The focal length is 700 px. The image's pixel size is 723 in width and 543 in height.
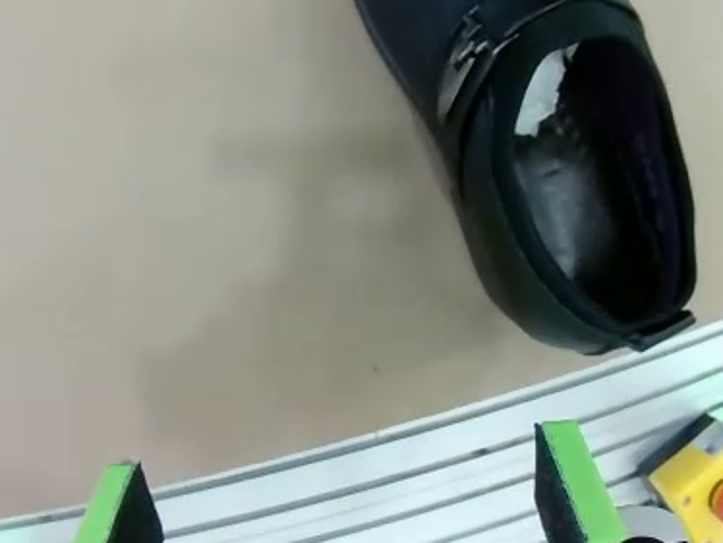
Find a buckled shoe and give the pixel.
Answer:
[520,114]

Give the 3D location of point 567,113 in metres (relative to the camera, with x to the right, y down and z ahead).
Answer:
(0.076, -0.058, 0.247)

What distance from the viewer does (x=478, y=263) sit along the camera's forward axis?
0.293 metres

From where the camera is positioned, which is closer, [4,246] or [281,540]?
[4,246]

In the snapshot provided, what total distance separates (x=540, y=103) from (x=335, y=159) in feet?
0.319

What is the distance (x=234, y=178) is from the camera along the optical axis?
294 millimetres

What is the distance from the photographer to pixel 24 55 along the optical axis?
0.271 m

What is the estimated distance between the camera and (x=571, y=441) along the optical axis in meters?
0.129

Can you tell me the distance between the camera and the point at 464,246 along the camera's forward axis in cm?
31.4

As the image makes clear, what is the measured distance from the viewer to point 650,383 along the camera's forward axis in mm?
496

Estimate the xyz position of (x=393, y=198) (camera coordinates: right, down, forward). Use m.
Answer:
(0.014, -0.032, 0.306)

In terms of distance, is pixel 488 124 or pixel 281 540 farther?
pixel 281 540

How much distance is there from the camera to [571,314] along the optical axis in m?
0.233

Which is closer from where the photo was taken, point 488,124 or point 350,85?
point 488,124

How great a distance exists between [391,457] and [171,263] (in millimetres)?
243

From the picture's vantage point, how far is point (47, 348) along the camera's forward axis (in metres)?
0.290

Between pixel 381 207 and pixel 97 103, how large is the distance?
132 mm

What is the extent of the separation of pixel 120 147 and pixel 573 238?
188mm
